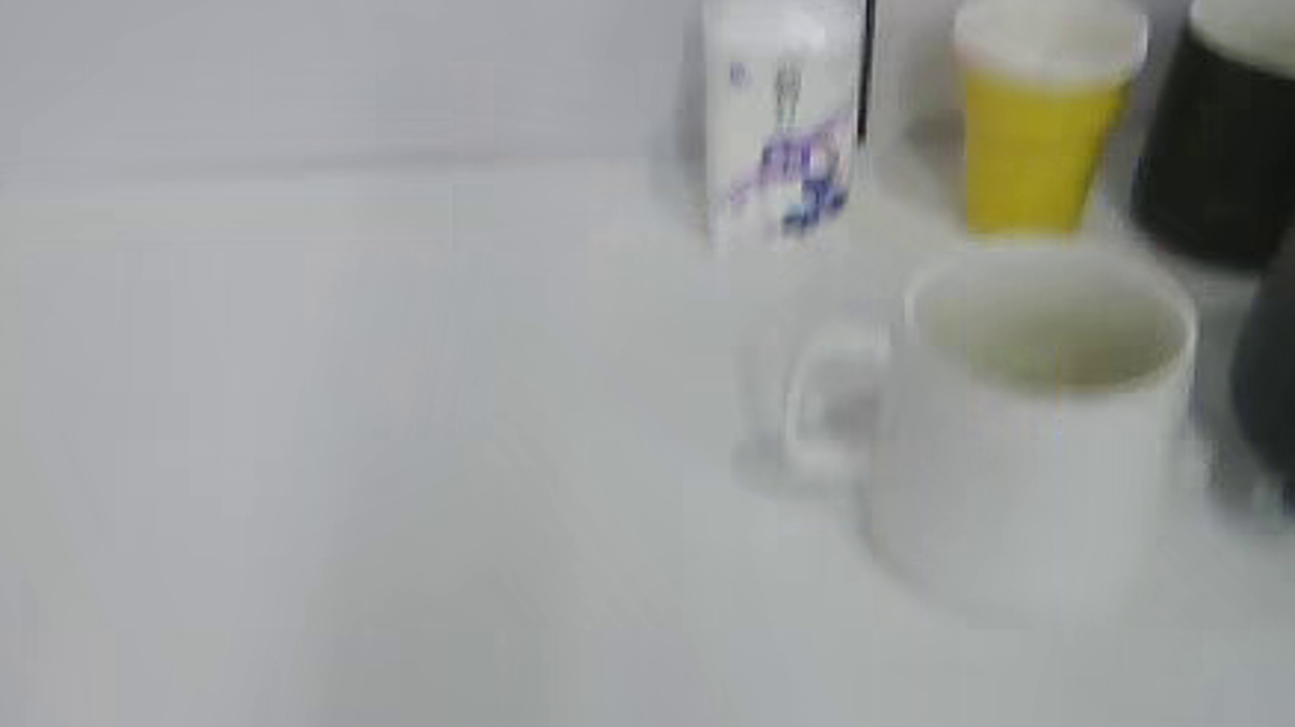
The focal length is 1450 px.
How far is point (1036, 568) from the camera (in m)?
0.42
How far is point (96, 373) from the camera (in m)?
0.53
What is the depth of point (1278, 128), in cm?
53.5
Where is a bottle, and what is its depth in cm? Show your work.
Location: (784, 19)
Opposite edges: (708, 84), (858, 84)
Apparent size = 858 - 708 = 150 px
Physical size: about 5.6 cm
Depth = focal length * physical size / apparent size = 1450 * 5.6 / 150 = 54.1 cm
